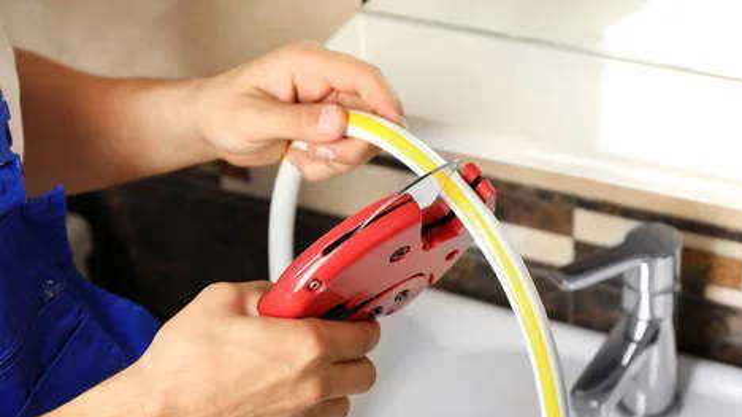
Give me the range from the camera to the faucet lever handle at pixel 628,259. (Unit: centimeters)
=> 103.2cm.
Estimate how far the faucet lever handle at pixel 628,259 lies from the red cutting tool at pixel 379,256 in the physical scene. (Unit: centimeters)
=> 19.5cm.
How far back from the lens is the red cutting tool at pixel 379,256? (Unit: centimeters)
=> 89.3cm.
